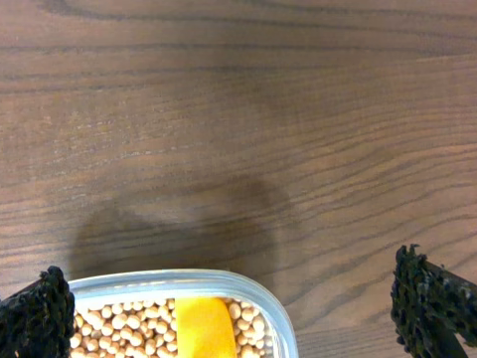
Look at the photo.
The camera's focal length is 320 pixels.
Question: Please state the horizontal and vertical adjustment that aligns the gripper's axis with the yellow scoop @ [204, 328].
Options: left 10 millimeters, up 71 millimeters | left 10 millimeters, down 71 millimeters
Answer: left 10 millimeters, down 71 millimeters

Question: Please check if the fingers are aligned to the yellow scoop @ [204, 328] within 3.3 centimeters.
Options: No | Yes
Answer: No

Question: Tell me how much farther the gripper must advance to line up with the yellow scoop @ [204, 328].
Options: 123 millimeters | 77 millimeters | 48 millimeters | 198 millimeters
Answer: 48 millimeters

